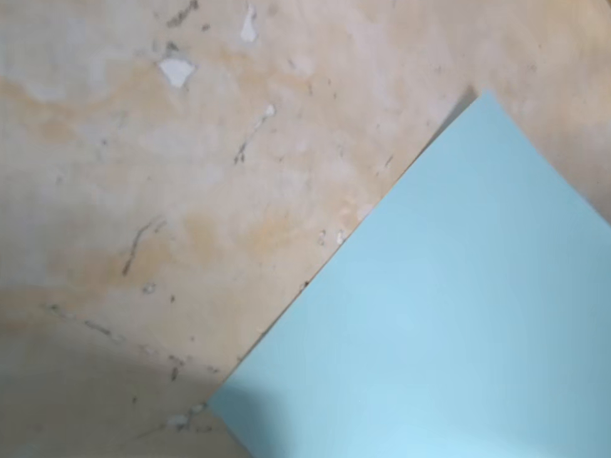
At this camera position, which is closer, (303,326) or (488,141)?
(303,326)

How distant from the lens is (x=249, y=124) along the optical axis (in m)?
0.11

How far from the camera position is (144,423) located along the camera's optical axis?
0.298 ft

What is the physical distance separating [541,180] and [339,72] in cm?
9.0

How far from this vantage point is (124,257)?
0.305 feet

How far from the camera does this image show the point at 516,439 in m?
0.14

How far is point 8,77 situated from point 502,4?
20.2 cm

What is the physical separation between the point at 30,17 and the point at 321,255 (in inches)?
3.24

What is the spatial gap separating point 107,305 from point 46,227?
0.72 inches

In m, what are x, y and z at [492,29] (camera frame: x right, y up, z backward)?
(0.086, 0.084, -0.192)

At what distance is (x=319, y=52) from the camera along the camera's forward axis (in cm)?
13.1

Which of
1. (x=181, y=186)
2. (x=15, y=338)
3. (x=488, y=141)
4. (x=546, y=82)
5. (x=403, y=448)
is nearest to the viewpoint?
(x=15, y=338)

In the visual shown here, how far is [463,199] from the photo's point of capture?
151 mm

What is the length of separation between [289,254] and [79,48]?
64mm

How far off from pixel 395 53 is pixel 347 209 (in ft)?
0.20

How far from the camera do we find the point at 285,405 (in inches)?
4.33

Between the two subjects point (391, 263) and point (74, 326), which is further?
point (391, 263)

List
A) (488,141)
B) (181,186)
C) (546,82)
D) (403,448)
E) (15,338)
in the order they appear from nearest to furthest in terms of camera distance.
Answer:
(15,338) → (181,186) → (403,448) → (488,141) → (546,82)

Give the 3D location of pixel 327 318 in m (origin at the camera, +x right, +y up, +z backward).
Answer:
(0.007, -0.025, -0.120)

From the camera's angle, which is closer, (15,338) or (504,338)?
(15,338)

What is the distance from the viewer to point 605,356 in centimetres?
13.7

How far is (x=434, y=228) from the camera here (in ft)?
0.47

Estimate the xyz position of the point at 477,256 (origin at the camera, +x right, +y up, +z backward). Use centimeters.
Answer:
(6.1, -1.0, -14.5)
